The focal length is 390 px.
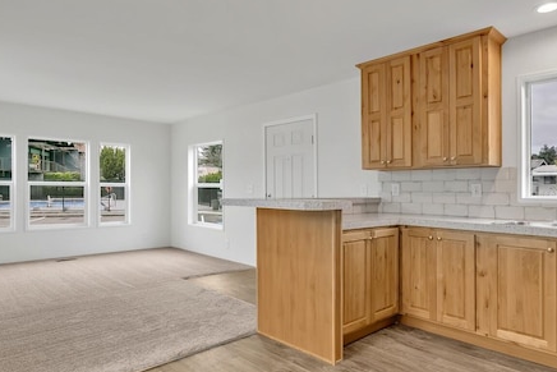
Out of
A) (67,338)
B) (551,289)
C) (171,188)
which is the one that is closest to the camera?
(551,289)

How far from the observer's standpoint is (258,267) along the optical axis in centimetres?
322

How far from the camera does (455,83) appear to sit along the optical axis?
3.37 metres

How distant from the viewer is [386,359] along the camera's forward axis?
2.66 m

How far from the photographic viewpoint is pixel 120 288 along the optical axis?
4683mm

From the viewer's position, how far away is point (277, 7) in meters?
2.99

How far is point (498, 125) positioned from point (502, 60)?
583 millimetres

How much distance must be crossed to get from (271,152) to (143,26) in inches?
110

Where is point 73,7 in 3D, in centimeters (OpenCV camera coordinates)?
(-153, -133, 301)

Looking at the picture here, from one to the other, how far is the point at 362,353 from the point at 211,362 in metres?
1.09

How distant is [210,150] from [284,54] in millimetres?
3602

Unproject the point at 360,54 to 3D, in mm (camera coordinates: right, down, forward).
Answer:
(829, -1307, 3916)

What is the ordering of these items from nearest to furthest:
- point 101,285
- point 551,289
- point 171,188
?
1. point 551,289
2. point 101,285
3. point 171,188

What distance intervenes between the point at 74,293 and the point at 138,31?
299 centimetres

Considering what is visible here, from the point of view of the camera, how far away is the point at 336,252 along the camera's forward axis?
265cm

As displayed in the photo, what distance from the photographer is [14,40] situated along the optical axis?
12.0ft

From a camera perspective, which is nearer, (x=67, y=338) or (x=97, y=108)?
(x=67, y=338)

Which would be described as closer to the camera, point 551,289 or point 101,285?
point 551,289

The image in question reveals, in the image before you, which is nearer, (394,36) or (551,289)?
(551,289)

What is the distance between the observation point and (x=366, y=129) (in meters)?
4.03

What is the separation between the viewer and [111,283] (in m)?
4.95

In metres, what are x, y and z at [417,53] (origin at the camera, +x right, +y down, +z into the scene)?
(1.30, -1.23, 3.64)

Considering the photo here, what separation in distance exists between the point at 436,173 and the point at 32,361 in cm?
369
